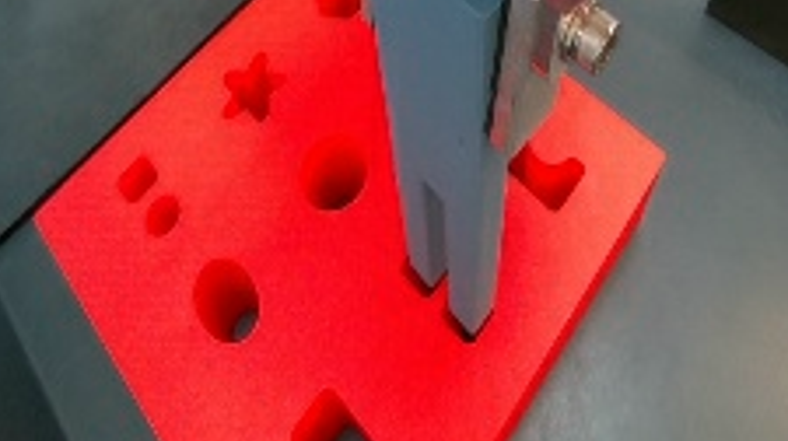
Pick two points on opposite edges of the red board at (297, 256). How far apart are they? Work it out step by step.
True span ≈ 23.2 cm
Opposite edges: (123, 129), (515, 417)
Span in the image = √((515 - 123)² + (417 - 129)²) = 486 px
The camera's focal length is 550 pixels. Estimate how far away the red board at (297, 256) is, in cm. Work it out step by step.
Depth = focal length · true span / span in the image = 550 · 23.2 / 486 = 26.3 cm
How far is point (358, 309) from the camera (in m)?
0.246
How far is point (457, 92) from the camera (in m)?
0.134
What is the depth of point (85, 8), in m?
0.342
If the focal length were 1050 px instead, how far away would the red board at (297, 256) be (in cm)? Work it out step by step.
Depth = focal length · true span / span in the image = 1050 · 23.2 / 486 = 50.1 cm
